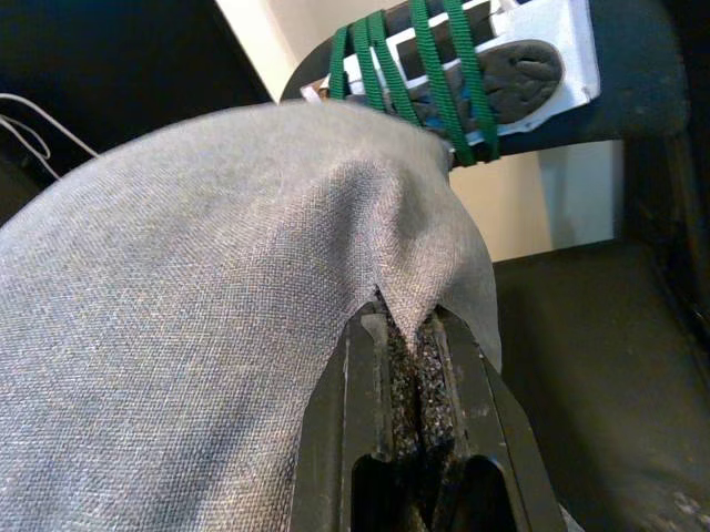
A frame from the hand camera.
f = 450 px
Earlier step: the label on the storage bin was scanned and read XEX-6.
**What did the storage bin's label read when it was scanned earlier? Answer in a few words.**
XEX-6

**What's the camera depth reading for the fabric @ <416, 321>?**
About 90 mm.

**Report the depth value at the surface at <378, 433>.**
Roughly 66 mm from the viewpoint.

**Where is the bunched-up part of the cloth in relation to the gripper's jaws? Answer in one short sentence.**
The bunched-up part of the cloth is pinched between the gripper's jaws.

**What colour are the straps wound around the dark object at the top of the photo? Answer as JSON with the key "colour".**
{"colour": "green"}

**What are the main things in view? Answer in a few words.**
Cloth, gripper jaws, strapped dark object, white cable

